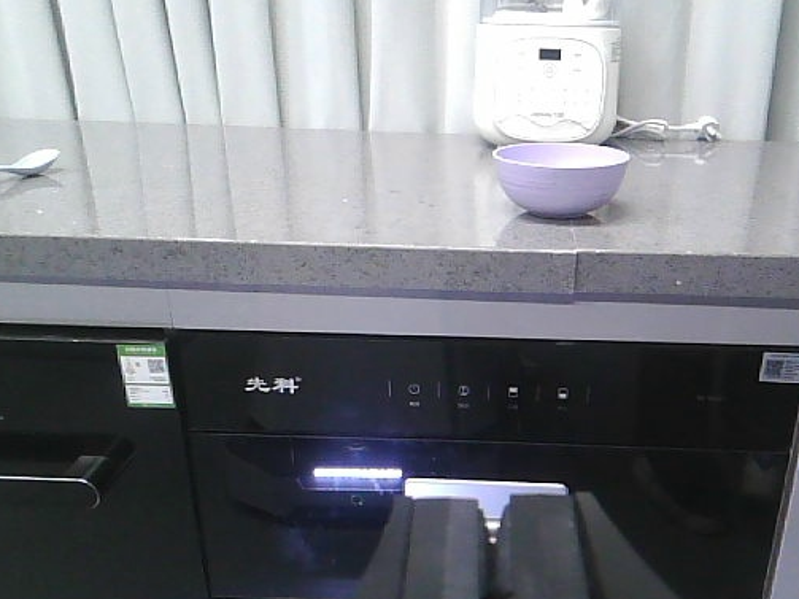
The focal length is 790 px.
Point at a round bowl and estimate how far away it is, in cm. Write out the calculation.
Pixel: (561, 180)
Endpoints: (499, 181), (621, 181)
Apparent size = 621 - 499 = 122 px
True size: about 11.7 cm
Distance = focal length * true size / apparent size = 790 * 11.7 / 122 = 75.8 cm
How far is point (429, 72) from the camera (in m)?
1.25
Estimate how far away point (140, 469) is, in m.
0.79
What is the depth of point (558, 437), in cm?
77.2
